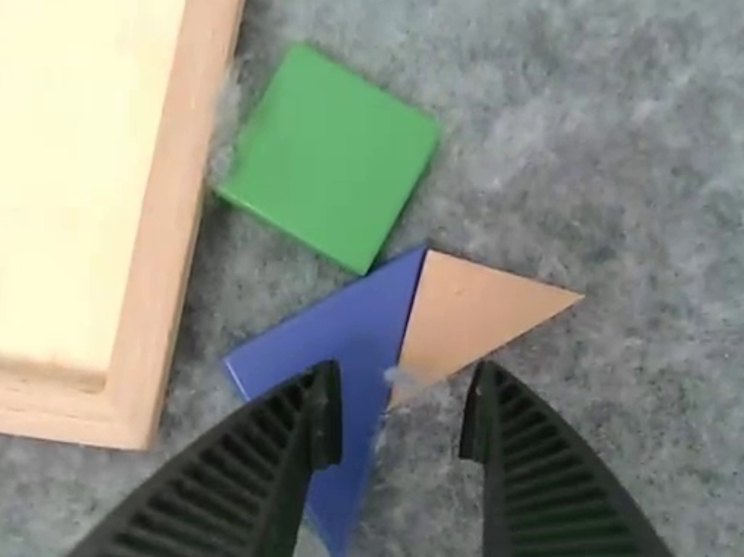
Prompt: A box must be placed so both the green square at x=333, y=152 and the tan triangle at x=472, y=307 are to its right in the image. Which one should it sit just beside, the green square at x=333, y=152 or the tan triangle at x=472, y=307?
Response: The green square.

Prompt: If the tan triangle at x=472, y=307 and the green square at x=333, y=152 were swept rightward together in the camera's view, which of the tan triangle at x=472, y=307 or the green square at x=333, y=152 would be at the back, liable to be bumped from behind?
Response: The green square.

